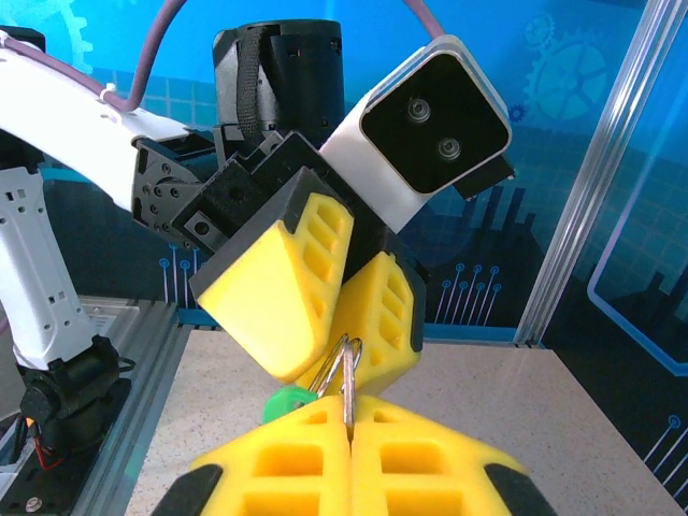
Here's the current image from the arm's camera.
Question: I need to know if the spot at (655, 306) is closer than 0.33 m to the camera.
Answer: No

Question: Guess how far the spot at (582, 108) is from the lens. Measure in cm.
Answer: Approximately 70.9 cm

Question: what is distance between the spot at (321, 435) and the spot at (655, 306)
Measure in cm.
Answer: Approximately 73.4 cm

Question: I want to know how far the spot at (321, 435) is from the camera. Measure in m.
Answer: Approximately 0.073 m

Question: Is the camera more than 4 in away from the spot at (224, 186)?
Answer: Yes

